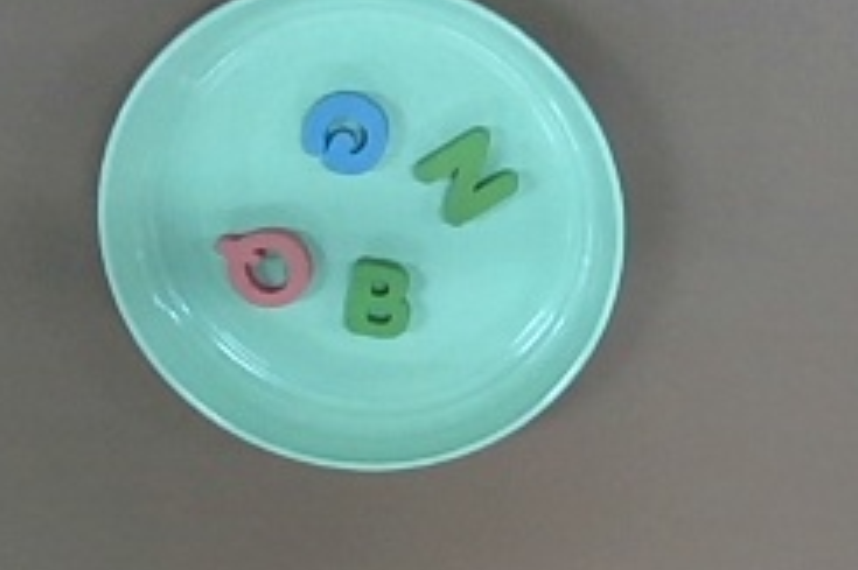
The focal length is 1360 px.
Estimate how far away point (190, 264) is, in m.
0.535
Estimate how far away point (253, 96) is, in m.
0.514
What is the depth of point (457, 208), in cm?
52.8
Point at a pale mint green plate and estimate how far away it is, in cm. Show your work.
Position in the image: (516, 288)
Endpoints: (99, 222), (621, 222)
Span in pixels = 621 - 99 = 522 px
Physical span ≈ 19.7 cm
Distance = focal length × physical span / span in pixels = 1360 × 19.7 / 522 = 51.3 cm
